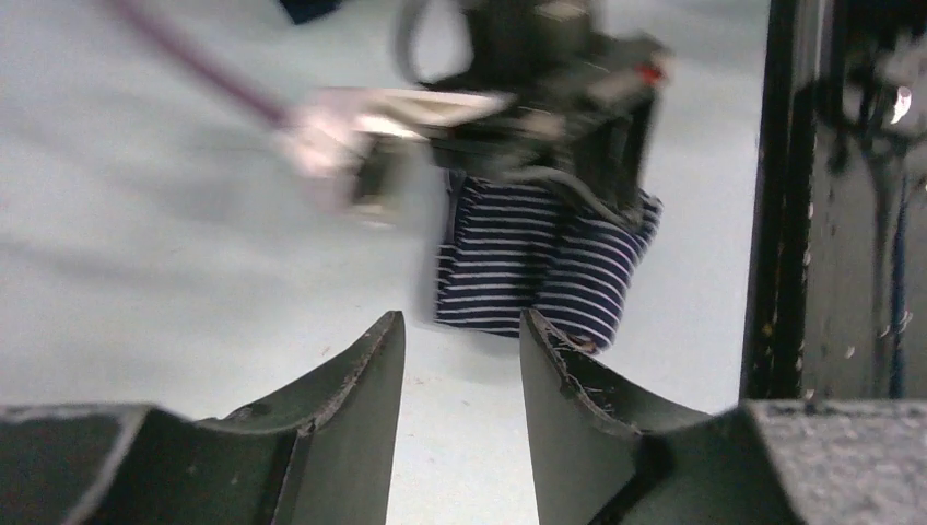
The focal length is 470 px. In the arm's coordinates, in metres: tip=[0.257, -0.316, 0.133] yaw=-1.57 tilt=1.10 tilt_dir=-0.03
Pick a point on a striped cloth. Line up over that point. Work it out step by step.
Striped cloth: at (536, 256)
Going straight down, the gripper lands at: (453, 345)
Error right in the picture ≈ 0.046 m
Error up in the picture ≈ 0.048 m
Picture right, in the arm's axes = (cos(yaw), sin(yaw)) = (cos(-1.57), sin(-1.57)) = (0.001, -1.000)
Picture up, in the arm's axes = (-sin(yaw), cos(yaw)) = (1.000, 0.001)
Move = error right × picture right + error up × picture up = 0.046 × (0.001, -1.000) + 0.048 × (1.000, 0.001) = (0.048, -0.046) m
Target = tip + move = (0.257, -0.316) + (0.048, -0.046) = (0.305, -0.362) m
Distance to move = √(0.048² + (-0.046)²) = 0.066 m
Already lined up (within 0.02 m)? 0.066 ≥ 0.02, so no
